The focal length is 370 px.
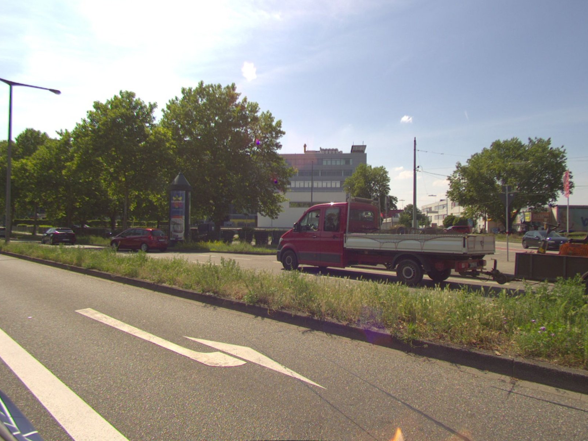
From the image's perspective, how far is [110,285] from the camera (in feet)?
28.9

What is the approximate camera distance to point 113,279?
9331 mm

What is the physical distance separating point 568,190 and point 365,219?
72045 mm

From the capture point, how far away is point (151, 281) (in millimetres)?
8346

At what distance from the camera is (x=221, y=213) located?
1318 inches

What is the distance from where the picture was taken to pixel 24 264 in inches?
557

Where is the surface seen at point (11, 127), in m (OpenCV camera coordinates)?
(-17.11, -5.49, 22.11)

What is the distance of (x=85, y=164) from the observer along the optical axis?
30117mm

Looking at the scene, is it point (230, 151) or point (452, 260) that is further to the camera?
point (230, 151)

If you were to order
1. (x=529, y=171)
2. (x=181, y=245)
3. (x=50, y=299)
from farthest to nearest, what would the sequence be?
(x=529, y=171) → (x=181, y=245) → (x=50, y=299)

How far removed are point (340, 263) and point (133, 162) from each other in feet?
77.8

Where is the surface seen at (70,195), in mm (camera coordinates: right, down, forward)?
(-23237, -2543, 37967)

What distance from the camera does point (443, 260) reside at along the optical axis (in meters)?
10.3

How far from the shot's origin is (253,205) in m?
35.2

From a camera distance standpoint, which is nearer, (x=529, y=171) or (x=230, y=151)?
(x=230, y=151)

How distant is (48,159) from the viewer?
1515 inches

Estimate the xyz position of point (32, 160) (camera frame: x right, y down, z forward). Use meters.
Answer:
(-29.68, -6.70, 41.45)

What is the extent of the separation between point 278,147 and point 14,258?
84.9 ft

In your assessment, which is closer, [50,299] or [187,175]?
[50,299]

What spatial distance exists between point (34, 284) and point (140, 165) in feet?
75.1

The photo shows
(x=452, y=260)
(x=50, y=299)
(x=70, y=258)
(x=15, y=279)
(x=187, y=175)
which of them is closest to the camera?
(x=50, y=299)

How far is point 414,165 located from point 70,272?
106ft

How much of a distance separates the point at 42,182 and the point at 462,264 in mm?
41129
